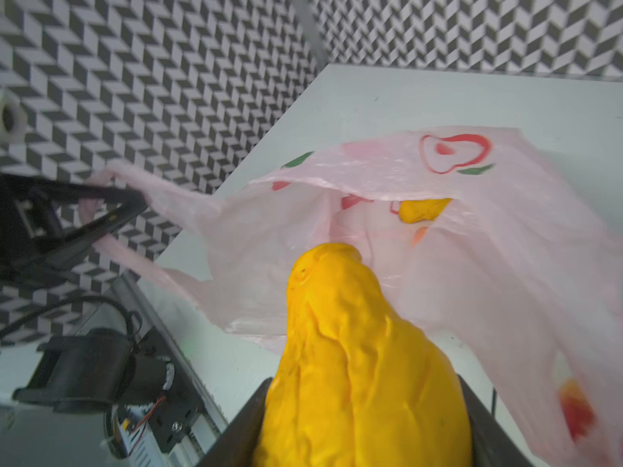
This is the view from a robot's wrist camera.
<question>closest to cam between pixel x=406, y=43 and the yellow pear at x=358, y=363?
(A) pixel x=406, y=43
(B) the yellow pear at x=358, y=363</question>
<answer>(B)</answer>
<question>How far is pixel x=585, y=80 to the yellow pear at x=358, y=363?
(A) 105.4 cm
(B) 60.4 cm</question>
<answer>(B)</answer>
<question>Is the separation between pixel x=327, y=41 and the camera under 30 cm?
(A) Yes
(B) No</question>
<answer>(B)</answer>
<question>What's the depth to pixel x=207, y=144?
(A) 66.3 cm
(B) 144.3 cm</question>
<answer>(A)</answer>
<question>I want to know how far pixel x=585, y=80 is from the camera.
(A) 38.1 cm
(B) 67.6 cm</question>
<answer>(A)</answer>
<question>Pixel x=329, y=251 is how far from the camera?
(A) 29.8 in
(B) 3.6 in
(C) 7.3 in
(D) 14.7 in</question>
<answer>(B)</answer>
